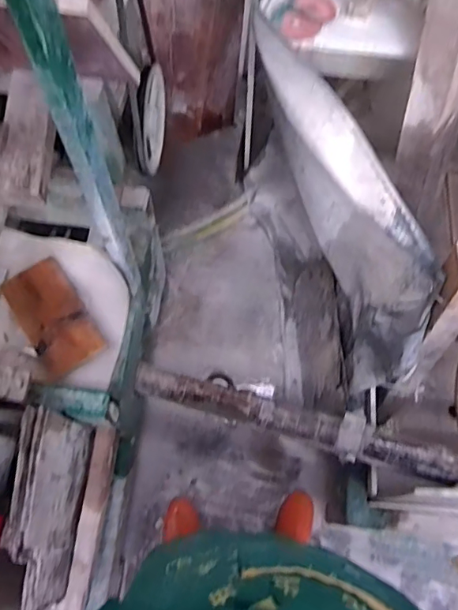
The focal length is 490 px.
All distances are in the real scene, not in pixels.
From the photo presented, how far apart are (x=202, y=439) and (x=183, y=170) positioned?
2.692ft

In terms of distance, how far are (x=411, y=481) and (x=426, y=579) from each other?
1.143 feet

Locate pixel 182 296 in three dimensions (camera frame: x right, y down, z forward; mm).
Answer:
(-134, -25, 1432)

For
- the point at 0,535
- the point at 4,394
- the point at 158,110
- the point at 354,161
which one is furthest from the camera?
the point at 158,110

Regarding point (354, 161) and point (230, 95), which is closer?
point (354, 161)

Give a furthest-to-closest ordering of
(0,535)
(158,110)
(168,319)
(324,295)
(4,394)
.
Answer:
(168,319), (324,295), (158,110), (4,394), (0,535)

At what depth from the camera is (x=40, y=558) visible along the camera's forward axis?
749 mm

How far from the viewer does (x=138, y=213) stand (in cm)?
102.7

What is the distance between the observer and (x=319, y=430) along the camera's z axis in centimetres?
98.6

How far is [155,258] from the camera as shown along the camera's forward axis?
1.165m

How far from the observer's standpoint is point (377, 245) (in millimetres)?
930

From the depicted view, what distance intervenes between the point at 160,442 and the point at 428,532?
0.656m

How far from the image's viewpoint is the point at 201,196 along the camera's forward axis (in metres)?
1.554

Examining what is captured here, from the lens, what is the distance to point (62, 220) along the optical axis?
43.65 inches

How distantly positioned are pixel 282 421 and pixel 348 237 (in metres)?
0.408

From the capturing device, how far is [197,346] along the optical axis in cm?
137.6

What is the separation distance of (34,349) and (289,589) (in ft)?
2.235

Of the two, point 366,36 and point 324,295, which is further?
point 324,295

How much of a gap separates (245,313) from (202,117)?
0.642 m

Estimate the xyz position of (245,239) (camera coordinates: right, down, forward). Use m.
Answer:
(0.052, -0.201, 1.513)

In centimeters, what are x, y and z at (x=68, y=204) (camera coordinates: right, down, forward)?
(-35.4, -22.1, 108.9)

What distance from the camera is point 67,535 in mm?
873

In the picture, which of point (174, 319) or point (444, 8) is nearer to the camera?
point (444, 8)
